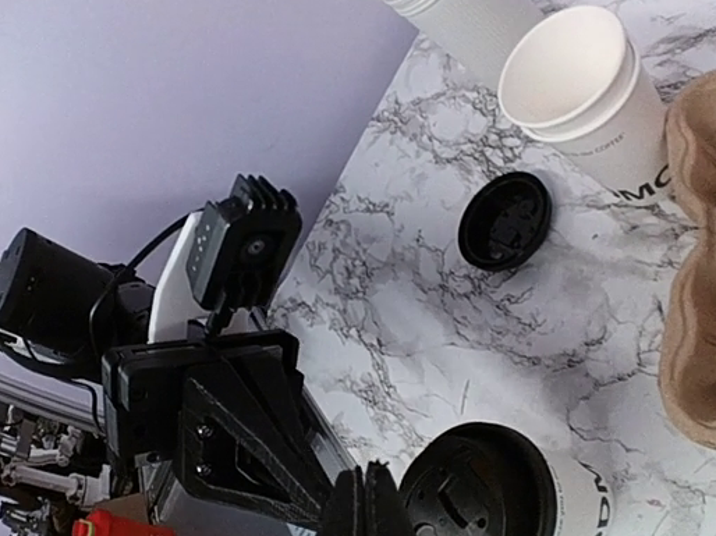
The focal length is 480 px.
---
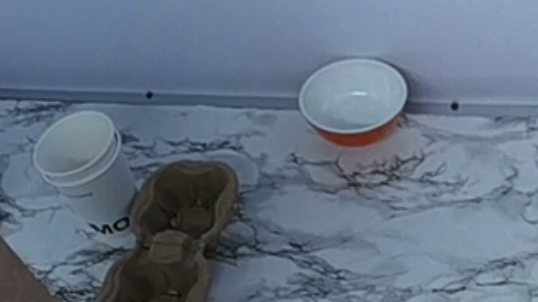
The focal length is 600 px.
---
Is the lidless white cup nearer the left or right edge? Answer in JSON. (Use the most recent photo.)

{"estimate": "left"}

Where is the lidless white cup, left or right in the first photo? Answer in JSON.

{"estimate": "right"}

